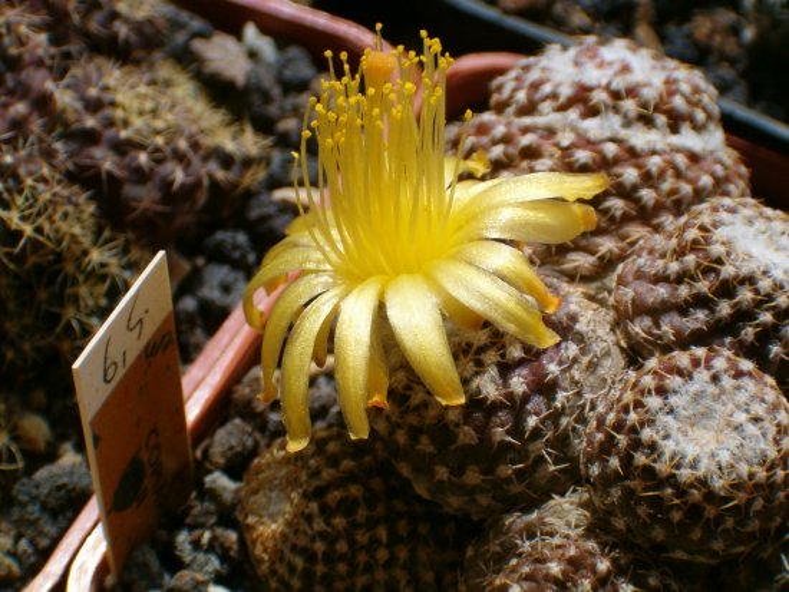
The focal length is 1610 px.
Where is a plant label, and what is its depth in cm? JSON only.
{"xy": [135, 414], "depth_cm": 14.4}
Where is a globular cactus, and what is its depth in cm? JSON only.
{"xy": [611, 138], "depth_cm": 15.6}
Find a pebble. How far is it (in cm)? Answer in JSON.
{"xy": [231, 446], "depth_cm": 16.1}
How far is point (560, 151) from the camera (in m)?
0.155
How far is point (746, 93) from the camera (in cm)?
20.3
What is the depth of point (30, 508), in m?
0.161
